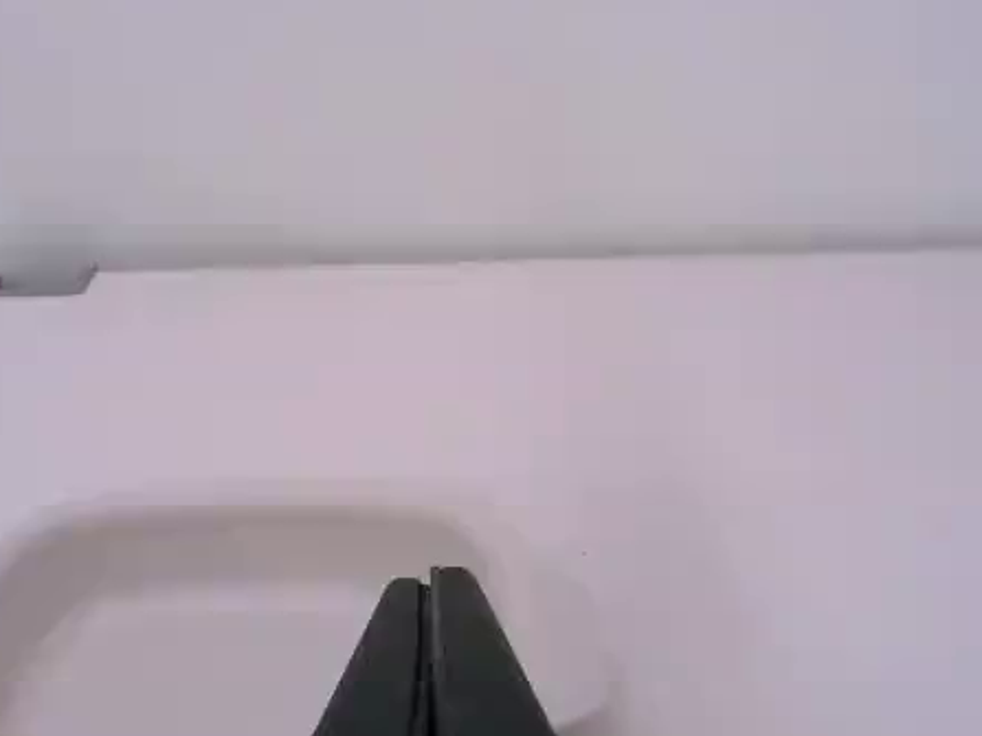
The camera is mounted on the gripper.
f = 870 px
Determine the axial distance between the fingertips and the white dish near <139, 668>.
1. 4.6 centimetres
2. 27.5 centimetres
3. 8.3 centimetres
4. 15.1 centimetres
4
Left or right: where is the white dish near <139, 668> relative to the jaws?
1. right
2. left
2
